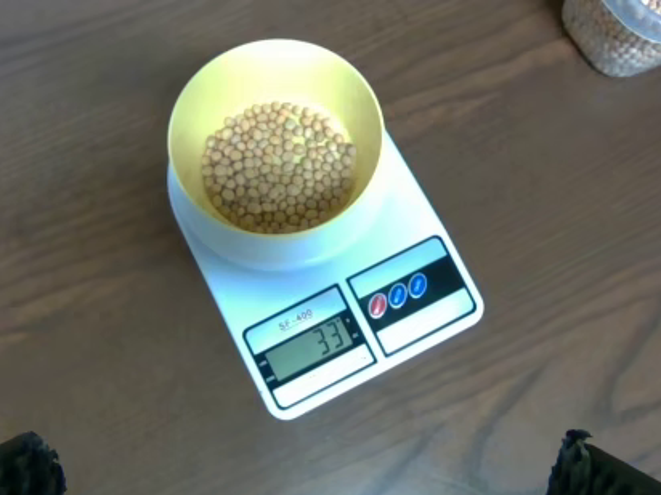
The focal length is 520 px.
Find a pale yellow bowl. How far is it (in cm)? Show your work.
Location: (275, 71)
Edge pixels: (169, 139), (382, 139)
Size in pixels = 382 − 169 = 213 px
Real size ≈ 11.9 cm
Distance from the camera = focal length × real size / size in pixels = 520 × 11.9 / 213 = 29.1 cm
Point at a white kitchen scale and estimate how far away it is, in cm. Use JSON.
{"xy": [334, 319], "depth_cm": 32.6}
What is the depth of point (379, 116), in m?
0.29
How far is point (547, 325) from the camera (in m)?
0.34
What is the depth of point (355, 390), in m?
0.33
